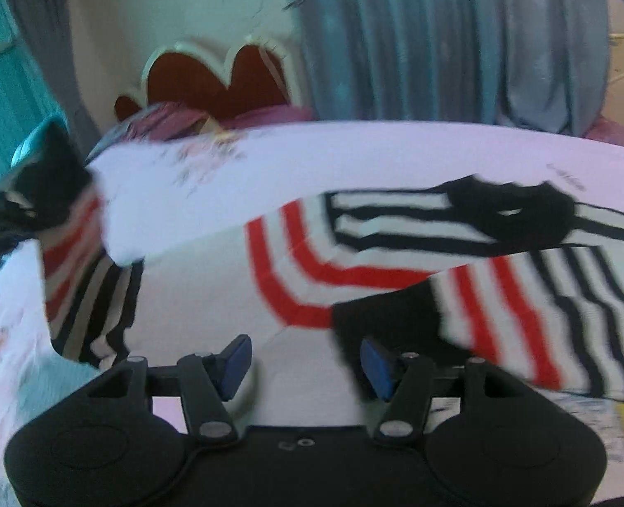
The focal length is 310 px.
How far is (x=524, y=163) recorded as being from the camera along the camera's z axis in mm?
306

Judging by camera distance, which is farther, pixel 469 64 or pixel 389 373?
pixel 469 64

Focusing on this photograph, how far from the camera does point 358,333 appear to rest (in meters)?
0.188

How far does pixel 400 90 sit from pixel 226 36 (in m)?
0.922

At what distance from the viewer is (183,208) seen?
1.230 ft

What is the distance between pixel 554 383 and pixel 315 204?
0.831 feet

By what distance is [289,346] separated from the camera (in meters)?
0.191

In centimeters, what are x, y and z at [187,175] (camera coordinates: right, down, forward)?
(-19.2, -12.3, 44.1)

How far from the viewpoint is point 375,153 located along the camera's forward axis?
0.373 meters

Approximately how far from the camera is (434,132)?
39.4 centimetres

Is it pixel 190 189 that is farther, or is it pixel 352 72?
pixel 352 72

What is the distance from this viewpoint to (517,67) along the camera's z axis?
0.878 m

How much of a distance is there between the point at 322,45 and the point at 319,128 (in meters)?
1.022

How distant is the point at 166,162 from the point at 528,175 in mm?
558

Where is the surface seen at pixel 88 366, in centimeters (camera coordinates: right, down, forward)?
(-19.8, 9.7, 20.6)

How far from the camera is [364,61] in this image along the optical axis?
117.2cm

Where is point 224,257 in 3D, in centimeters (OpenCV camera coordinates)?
(-7.9, 0.4, 27.4)

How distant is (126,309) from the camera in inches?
9.57

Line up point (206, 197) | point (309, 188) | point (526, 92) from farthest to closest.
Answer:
point (526, 92) → point (206, 197) → point (309, 188)

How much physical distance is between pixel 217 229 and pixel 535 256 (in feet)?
1.010

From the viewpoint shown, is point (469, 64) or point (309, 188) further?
point (469, 64)

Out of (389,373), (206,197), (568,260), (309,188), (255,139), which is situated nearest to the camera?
(389,373)

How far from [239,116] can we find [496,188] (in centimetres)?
153.1
